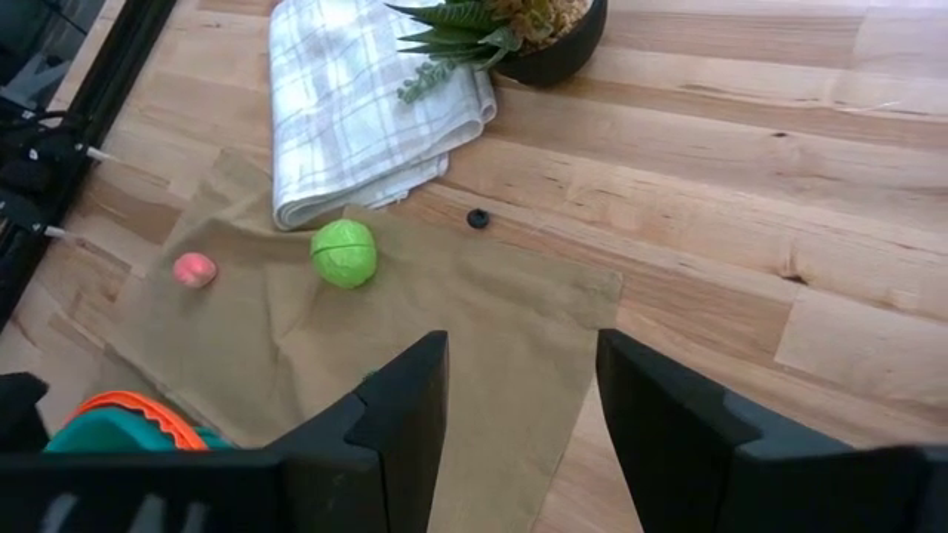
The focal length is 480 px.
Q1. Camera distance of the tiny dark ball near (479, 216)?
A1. 13.9 inches

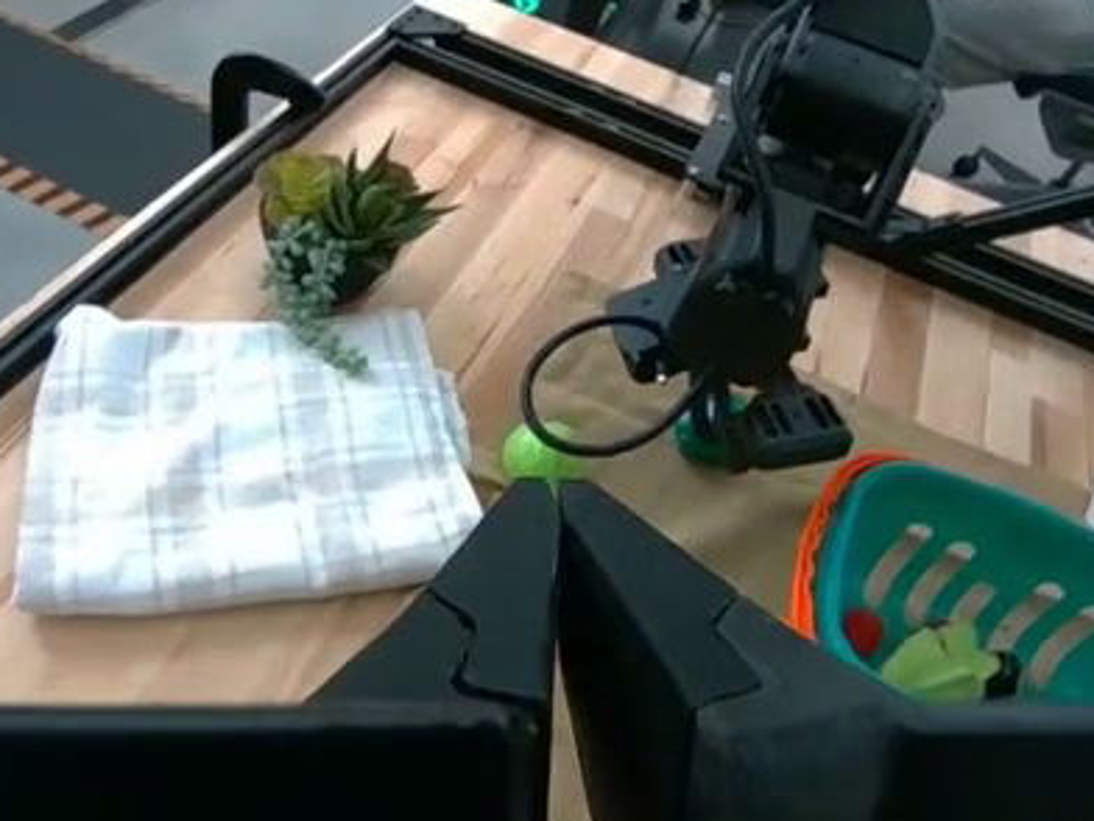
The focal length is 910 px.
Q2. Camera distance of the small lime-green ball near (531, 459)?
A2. 21.6 inches

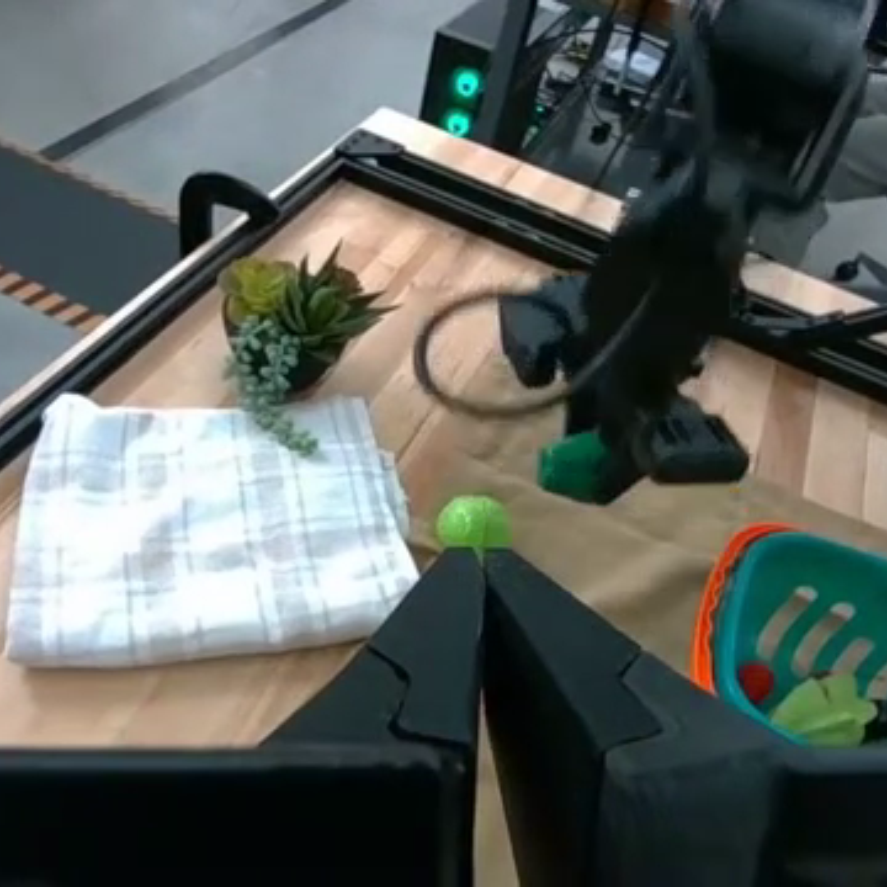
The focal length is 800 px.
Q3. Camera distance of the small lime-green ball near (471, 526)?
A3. 21.5 inches

